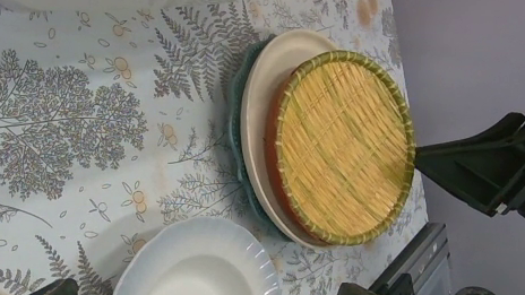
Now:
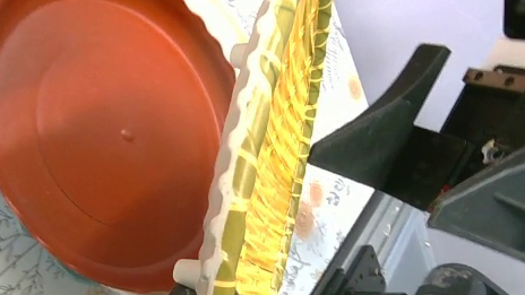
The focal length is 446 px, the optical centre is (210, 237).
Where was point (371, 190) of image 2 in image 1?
[414, 233]
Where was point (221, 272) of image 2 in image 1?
moved
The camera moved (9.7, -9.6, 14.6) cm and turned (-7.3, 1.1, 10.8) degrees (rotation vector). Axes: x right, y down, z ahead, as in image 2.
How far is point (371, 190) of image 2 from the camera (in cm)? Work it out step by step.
In image 1: (414, 233)
Lens distortion: small
Corrected for the turn = (414, 233) rotated by (7.3, -1.1, -10.8) degrees = (397, 139)
Shift in y = 139 - 190 = -51 px
Pixels from centre = 139 - 237 = -98 px
Depth = (focal length * move down - pixels from centre * move ahead) / shift = (446 * (-9.6) - (-98) * 14.6) / (-51) = (-4281.6 - (-1430.8)) / (-51) = -2850.8 / (-51) = 55.9 cm
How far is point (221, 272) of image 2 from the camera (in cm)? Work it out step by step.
In image 1: it moved, so can't triangulate
Depth by eye: about 10.2 cm
